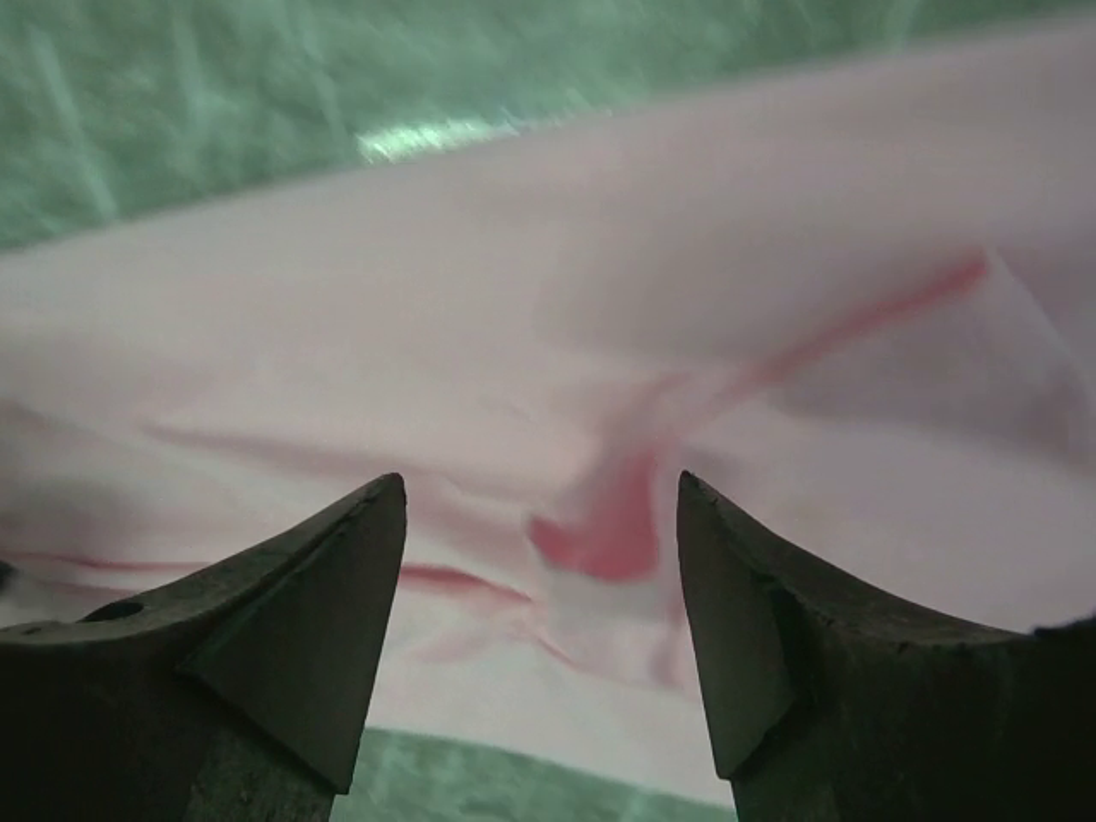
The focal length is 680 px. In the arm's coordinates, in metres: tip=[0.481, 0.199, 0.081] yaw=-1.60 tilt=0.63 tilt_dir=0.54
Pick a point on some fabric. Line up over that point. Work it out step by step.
Fabric: pixel (809, 290)
Spot straight below the gripper: (619, 405)
Error right in the image ≈ 0.050 m
Error up in the image ≈ 0.037 m
Image right, in the arm's axes = (cos(yaw), sin(yaw)) = (cos(-1.60), sin(-1.60)) = (-0.029, -1.000)
Image up, in the arm's axes = (-sin(yaw), cos(yaw)) = (1.000, -0.029)
Move = error right * image right + error up * image up = 0.050 * (-0.029, -1.000) + 0.037 * (1.000, -0.029) = (0.036, -0.051) m
Target = tip + move = (0.481, 0.199) + (0.036, -0.051) = (0.517, 0.148) m
Length of the move = sqrt(0.036^2 + (-0.051)^2) = 0.062 m
Already lined up (within 0.02 m)? 0.062 >= 0.02, so no
